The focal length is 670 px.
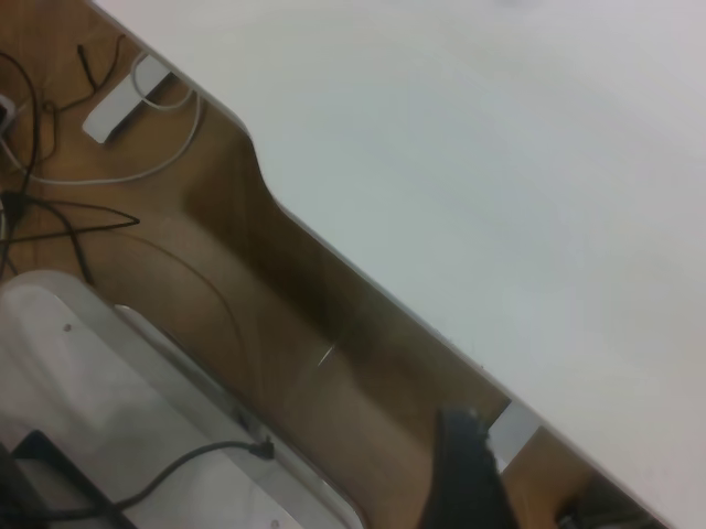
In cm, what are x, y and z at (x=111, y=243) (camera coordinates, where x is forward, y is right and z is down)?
(120.3, -41.9, -4.9)

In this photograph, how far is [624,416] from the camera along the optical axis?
36.3cm

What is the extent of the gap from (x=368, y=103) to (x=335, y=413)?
29.76 inches

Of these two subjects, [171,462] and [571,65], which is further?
[171,462]

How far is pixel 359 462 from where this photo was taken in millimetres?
1066

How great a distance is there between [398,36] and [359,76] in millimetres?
36

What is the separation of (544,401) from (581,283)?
69 millimetres

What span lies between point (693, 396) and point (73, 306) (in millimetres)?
623

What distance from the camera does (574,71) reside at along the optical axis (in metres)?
0.402

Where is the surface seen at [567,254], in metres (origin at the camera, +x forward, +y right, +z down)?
(0.381, 0.125, -0.009)

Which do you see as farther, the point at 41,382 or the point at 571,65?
the point at 41,382

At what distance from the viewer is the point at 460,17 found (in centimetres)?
41.6

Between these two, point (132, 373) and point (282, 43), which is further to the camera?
point (132, 373)

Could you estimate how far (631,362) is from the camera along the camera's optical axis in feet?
1.207

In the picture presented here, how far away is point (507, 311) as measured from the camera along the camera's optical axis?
377 millimetres

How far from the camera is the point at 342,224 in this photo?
396mm

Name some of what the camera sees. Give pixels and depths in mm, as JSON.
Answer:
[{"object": "white power strip", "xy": [121, 104], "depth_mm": 1286}, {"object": "pale translucent sheet", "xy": [100, 375], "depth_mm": 726}]

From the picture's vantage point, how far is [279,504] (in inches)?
26.87
